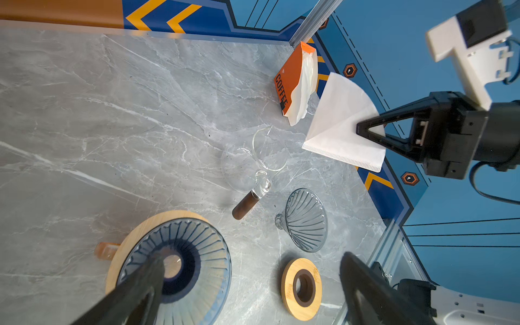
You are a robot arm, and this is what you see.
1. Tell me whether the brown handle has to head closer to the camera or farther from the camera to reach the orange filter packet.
farther
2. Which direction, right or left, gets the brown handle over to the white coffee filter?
right
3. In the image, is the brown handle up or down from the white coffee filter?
down
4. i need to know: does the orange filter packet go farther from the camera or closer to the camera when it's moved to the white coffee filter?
closer
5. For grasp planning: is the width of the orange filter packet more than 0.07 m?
Yes
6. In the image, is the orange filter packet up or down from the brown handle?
up
